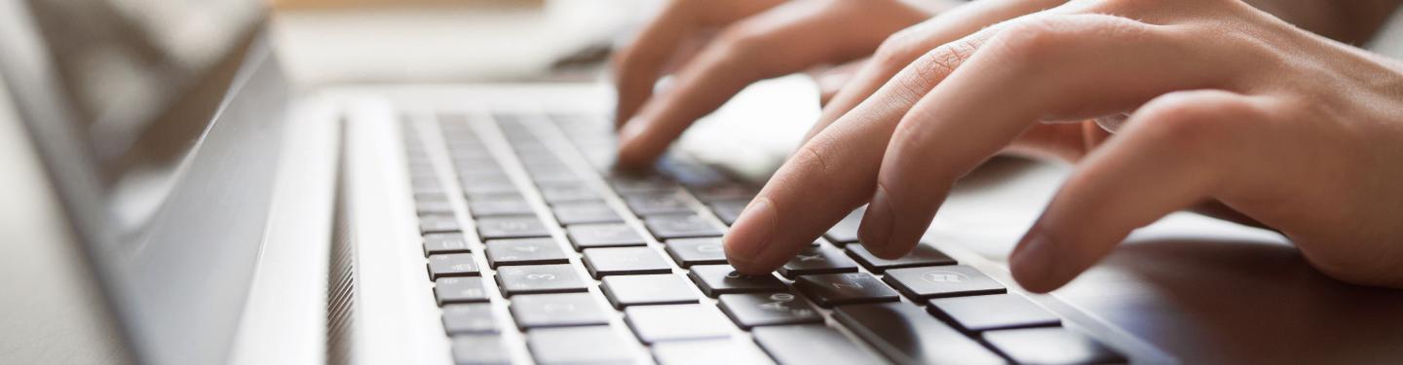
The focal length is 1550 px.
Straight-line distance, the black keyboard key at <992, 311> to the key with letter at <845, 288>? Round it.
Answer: Roughly 2 centimetres in a straight line.
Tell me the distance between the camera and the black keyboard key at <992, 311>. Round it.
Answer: Somewhere near 19 centimetres.
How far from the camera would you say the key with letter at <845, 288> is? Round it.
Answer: About 20 centimetres from the camera.
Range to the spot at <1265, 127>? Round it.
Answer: 19 centimetres.
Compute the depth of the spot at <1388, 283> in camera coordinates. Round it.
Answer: About 21 centimetres.
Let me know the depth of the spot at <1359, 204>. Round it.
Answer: It's 20 centimetres away.
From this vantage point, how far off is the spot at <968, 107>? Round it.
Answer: The depth is 20 centimetres.
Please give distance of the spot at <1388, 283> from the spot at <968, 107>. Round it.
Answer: roughly 6 centimetres
